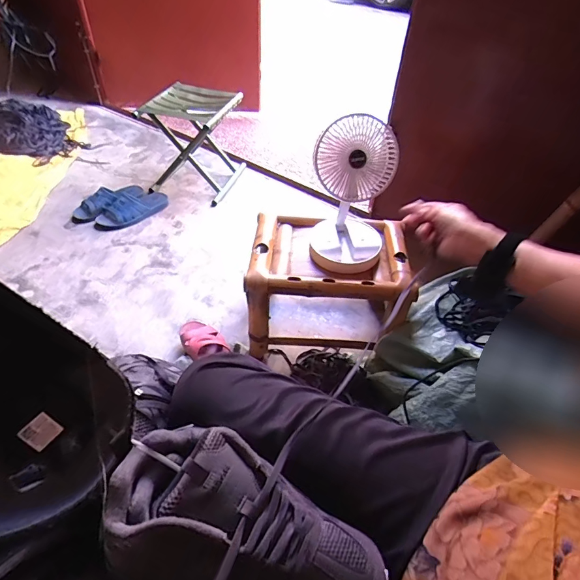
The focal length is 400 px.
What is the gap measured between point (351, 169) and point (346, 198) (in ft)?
0.225

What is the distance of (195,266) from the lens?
3.980 ft

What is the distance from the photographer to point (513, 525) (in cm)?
31.0

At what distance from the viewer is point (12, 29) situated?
1782 mm

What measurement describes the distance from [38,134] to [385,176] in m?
1.572

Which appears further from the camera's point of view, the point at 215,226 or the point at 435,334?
the point at 215,226

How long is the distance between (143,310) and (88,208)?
511 mm

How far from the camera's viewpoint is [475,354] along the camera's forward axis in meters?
0.727

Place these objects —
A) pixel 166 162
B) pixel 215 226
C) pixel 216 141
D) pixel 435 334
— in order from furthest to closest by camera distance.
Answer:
pixel 216 141
pixel 166 162
pixel 215 226
pixel 435 334

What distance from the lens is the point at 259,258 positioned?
0.852 metres

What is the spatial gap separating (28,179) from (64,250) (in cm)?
48.1

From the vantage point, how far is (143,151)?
5.552 feet

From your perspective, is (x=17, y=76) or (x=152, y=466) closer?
(x=152, y=466)

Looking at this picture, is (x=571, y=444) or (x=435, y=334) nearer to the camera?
(x=571, y=444)

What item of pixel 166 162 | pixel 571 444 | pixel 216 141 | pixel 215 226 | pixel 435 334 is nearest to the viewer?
pixel 571 444

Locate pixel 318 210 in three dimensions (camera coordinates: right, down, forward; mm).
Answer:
(111, -313, 1531)

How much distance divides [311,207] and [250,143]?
0.547m

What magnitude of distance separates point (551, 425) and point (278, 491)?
57.8 cm

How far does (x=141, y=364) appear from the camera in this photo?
1.663 ft

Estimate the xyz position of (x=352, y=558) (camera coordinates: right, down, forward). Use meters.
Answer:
(0.052, 0.222, 0.333)

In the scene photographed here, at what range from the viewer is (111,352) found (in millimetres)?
993

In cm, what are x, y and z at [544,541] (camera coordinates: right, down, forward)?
(18.1, 17.8, 27.9)

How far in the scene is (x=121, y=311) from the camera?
1.081m
